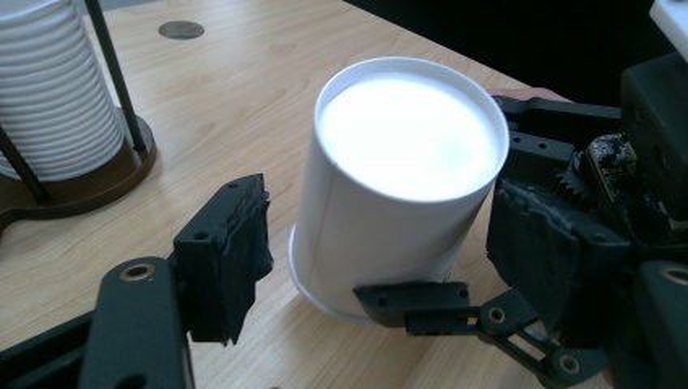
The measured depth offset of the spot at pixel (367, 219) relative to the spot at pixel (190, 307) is 3.5 cm.
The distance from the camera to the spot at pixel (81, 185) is 22.0 cm.
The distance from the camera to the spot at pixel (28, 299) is 18.1 cm.
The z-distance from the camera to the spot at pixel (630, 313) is 6.3 cm.
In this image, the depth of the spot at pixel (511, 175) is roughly 15.0 cm.
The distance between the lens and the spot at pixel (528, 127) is 15.4 cm.
